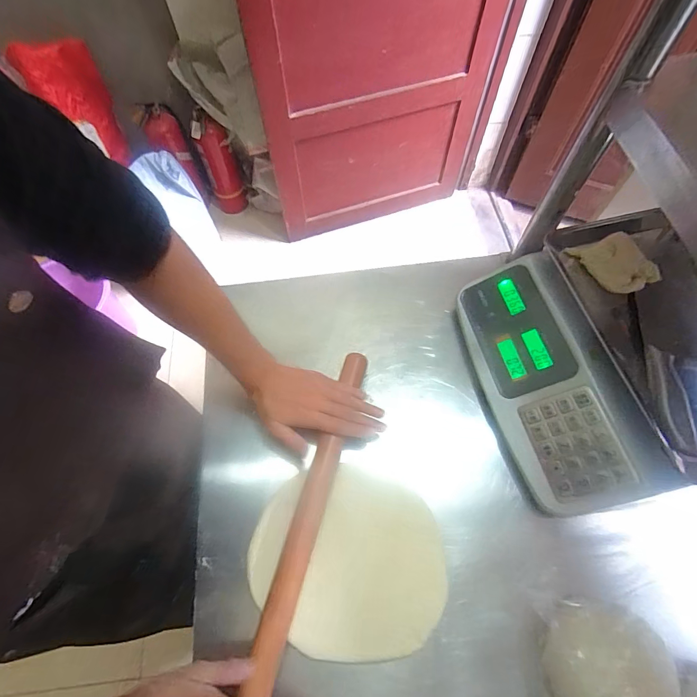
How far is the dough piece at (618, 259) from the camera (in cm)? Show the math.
Opposite edges: (563, 251), (660, 279)
Actual size ≈ 12.3 cm
Apparent size = √((660 - 563)² + (279 - 251)²) = 101 px
Focal length ≈ 390 px
Distance = focal length × actual size / apparent size = 390 × 12.3 / 101 = 47.5 cm
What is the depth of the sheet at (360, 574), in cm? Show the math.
Opposite edges: (246, 562), (447, 563)
Actual size ≈ 23.4 cm
Apparent size = √((447 - 246)² + (563 - 562)²) = 201 px
Distance = focal length × actual size / apparent size = 390 × 23.4 / 201 = 45.4 cm
